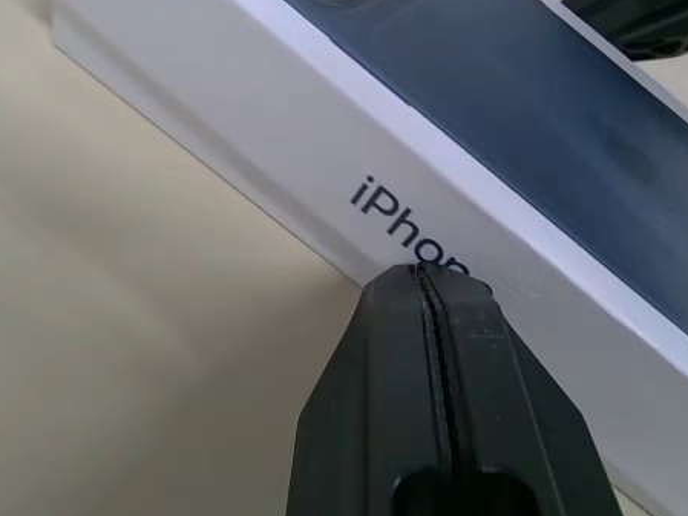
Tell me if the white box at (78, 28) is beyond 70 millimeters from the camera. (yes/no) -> yes
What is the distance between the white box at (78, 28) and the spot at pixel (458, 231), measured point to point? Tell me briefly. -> That's roughly 78 millimeters.
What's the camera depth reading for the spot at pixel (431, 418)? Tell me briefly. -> 61 millimeters or so.
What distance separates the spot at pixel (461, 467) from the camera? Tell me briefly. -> 58 millimeters from the camera.
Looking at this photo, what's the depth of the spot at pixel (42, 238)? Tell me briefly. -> Somewhere near 96 millimeters.
